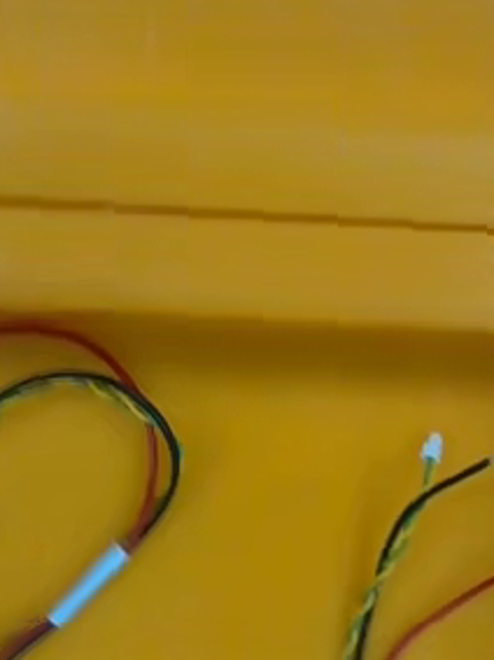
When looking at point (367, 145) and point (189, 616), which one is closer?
point (367, 145)

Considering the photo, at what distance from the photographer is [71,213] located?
0.474ft

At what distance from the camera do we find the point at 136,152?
0.473 ft

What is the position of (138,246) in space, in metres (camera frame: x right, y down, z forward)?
(-0.016, -0.012, 0.145)

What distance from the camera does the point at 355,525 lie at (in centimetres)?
21.0

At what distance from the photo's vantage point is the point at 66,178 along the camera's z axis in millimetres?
144

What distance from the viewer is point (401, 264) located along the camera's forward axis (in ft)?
0.475

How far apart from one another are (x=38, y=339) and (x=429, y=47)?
10.6 cm

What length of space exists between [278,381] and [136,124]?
81mm

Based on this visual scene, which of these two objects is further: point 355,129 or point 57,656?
point 57,656

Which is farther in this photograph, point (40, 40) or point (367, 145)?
point (40, 40)

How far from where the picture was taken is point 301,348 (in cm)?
20.9

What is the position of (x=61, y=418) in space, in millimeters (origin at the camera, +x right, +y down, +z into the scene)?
(-41, 20, 208)

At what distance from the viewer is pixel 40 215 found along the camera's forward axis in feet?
0.474

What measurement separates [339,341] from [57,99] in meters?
0.080

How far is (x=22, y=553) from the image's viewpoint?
0.208 metres

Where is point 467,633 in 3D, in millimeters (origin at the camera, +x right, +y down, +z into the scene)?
(53, 72, 211)

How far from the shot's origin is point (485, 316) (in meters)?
0.145

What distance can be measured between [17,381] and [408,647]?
0.361ft

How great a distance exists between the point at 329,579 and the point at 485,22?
0.128 meters

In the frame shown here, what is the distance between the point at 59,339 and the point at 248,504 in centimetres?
5.6
